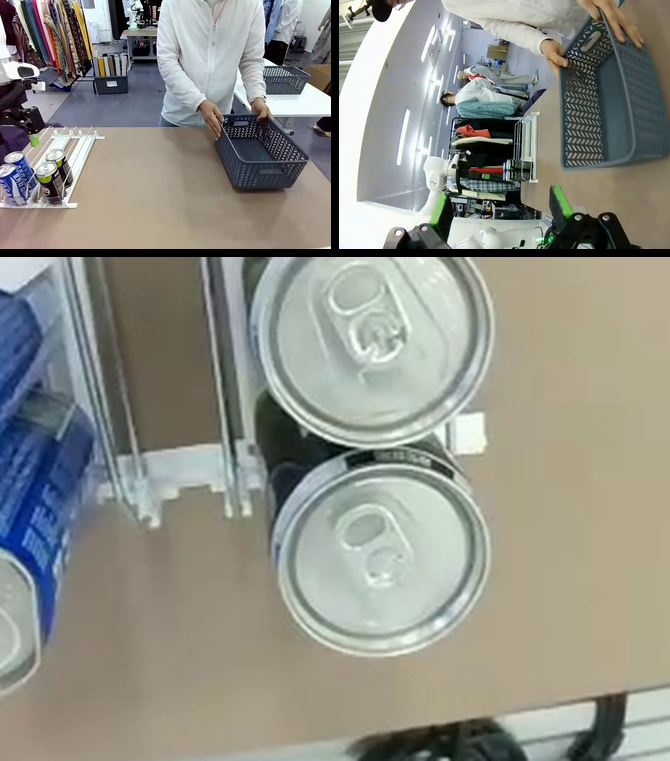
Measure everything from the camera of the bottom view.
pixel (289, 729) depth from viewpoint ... 41.9 cm
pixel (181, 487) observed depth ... 36.4 cm
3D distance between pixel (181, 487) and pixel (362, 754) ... 29.7 cm
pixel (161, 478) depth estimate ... 35.8 cm
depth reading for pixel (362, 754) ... 59.0 cm
